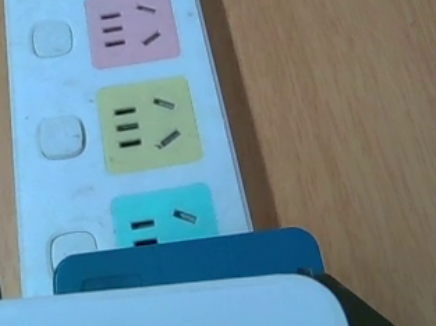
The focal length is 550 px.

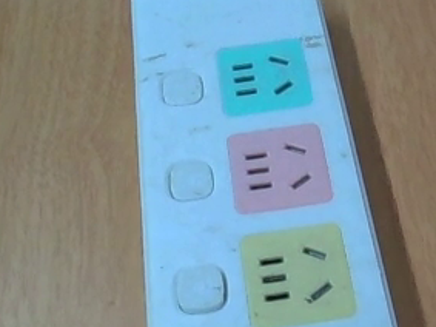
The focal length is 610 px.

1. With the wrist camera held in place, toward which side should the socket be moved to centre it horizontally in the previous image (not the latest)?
right
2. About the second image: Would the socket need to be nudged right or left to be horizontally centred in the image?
left
